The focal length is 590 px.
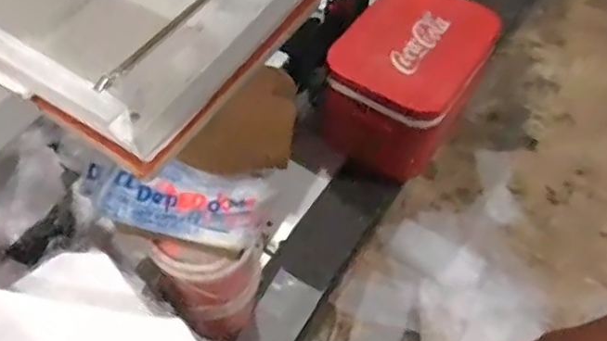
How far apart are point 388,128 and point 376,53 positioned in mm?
227

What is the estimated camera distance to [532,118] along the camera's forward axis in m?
2.002

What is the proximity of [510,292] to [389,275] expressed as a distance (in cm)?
32.9

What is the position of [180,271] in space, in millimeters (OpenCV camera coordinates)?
(-231, 189, 1101)

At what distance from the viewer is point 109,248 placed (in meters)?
1.496

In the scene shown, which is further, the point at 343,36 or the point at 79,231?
the point at 343,36

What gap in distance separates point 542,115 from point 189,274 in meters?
1.404

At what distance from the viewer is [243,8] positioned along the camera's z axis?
2.444 ft

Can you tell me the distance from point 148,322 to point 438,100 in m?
1.163

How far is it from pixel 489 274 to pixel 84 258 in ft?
3.728

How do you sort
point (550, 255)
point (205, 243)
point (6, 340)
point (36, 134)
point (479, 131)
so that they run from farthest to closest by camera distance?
point (479, 131) → point (550, 255) → point (36, 134) → point (205, 243) → point (6, 340)

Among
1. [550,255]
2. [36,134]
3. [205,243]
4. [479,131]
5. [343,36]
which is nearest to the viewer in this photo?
[205,243]

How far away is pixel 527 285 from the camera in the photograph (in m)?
1.649

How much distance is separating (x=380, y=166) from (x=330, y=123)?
194 mm

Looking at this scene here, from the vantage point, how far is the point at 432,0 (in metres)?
1.619

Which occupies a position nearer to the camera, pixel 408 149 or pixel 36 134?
pixel 36 134

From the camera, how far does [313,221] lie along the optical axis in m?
1.626

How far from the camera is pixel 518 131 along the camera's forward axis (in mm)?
1953

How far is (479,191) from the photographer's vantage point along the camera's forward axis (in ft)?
5.936

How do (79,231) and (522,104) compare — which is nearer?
(79,231)

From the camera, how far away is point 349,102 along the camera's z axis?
1.604 metres

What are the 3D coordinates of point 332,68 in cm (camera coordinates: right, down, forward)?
(7.6, -26.9, 154.8)

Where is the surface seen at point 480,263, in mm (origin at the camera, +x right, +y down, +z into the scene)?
(488, 258, 1681)
